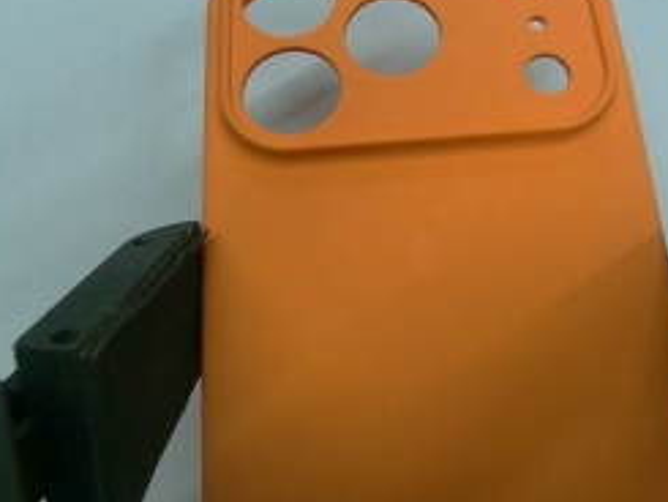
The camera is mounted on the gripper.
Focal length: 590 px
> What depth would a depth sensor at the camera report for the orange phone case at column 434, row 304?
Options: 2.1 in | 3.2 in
3.2 in
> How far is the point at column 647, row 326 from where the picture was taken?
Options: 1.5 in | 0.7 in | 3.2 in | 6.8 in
3.2 in
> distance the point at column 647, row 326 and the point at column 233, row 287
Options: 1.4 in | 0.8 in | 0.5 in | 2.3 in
2.3 in
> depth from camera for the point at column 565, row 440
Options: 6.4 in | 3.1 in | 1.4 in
3.1 in
